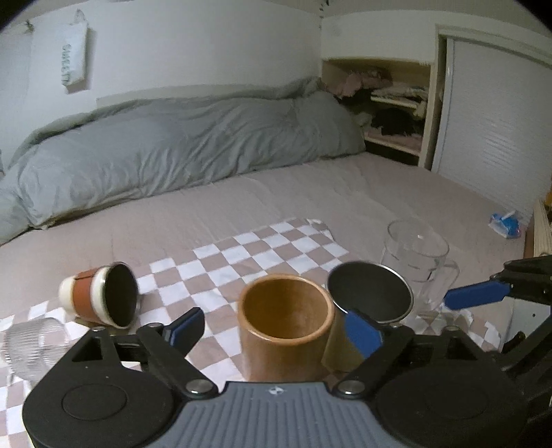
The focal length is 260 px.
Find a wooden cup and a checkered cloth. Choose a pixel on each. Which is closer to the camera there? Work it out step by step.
Wooden cup: at (286, 313), depth ≈ 21.7 cm
Checkered cloth: at (207, 277), depth ≈ 37.9 cm
Comparison: 21.7 < 37.9
Closer to the camera: wooden cup
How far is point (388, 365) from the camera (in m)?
0.069
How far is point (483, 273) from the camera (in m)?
0.494
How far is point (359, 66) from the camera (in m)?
1.366
